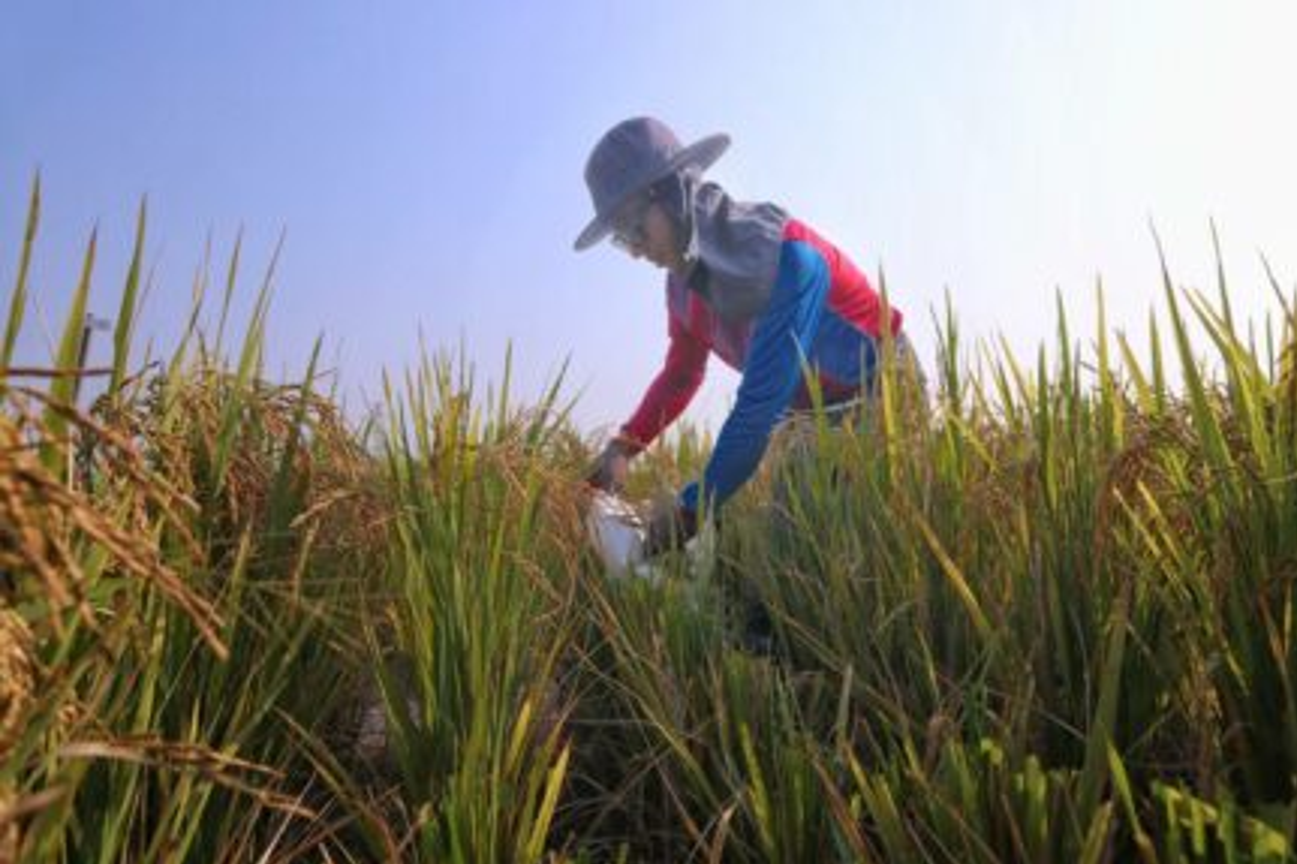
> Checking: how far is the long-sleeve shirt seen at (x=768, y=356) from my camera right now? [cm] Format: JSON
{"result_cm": 277.2}
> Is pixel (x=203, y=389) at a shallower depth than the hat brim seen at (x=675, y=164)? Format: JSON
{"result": true}
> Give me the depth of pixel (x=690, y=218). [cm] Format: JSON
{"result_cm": 303.0}
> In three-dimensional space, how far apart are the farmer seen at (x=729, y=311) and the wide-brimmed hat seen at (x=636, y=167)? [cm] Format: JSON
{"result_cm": 35.6}
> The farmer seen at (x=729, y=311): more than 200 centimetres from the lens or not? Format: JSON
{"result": true}
